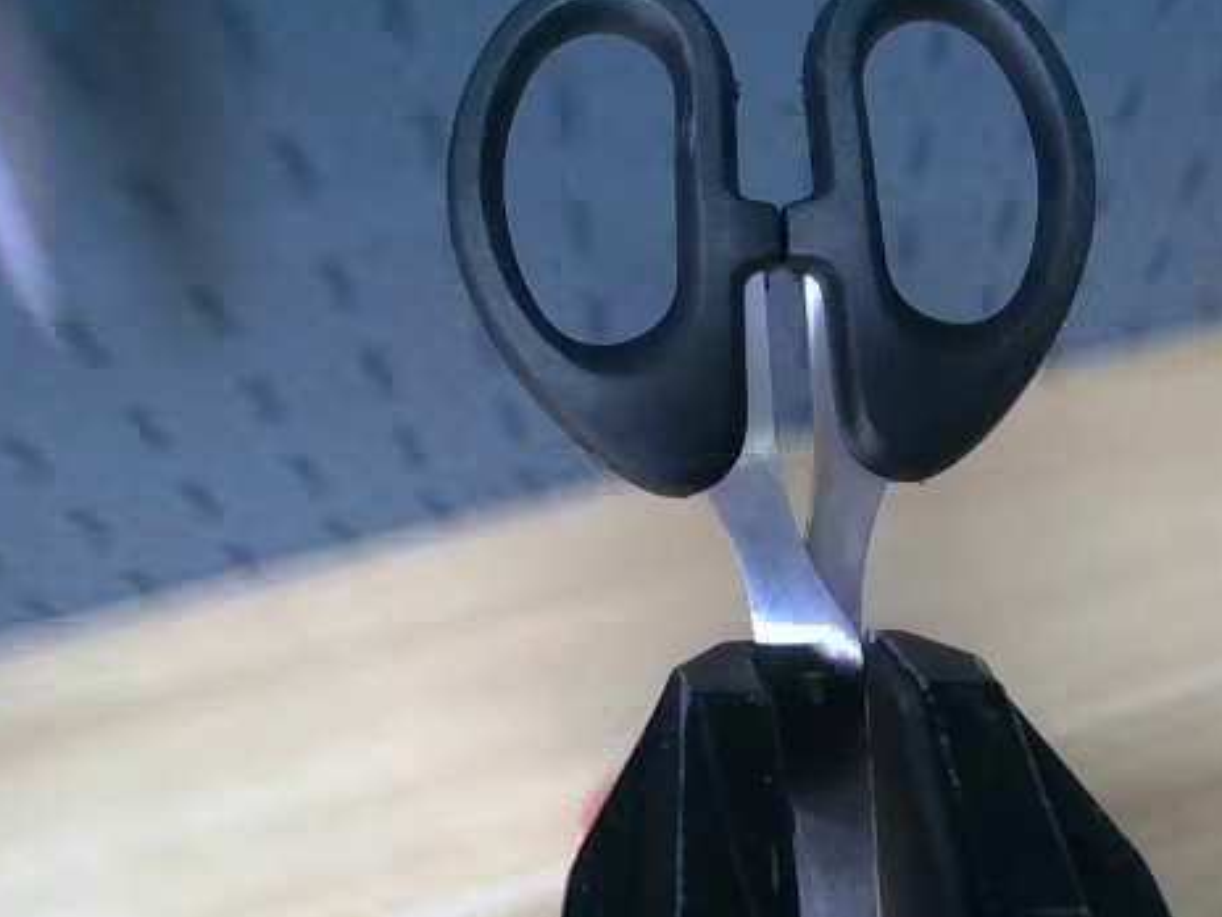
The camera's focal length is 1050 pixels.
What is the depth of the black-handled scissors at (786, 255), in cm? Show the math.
Actual span ≈ 6.1 cm
Edges: (474, 69), (1017, 394)
Apparent span = sqrt((1017 - 474)^2 + (394 - 69)^2) = 633 px
Distance = focal length * actual span / apparent span = 1050 * 6.1 / 633 = 10.1 cm
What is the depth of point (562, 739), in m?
0.24
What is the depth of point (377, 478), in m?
0.25
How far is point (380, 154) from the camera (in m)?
0.18
